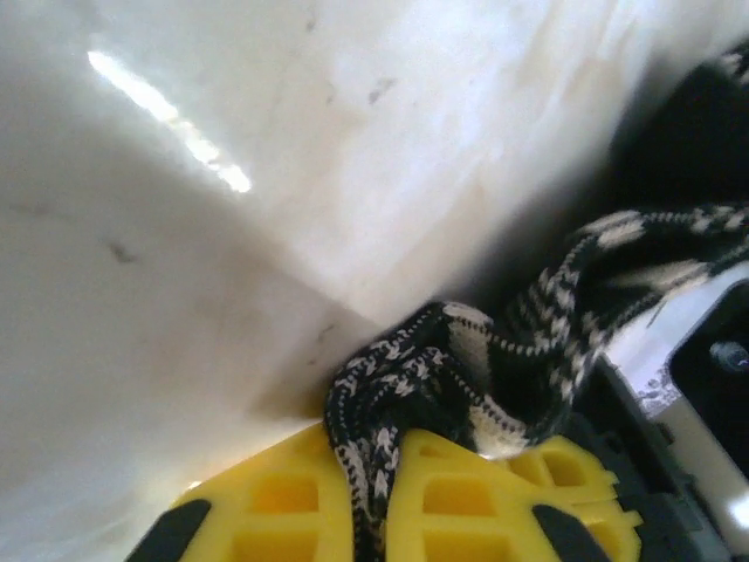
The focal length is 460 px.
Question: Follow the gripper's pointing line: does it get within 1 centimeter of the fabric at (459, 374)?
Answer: no

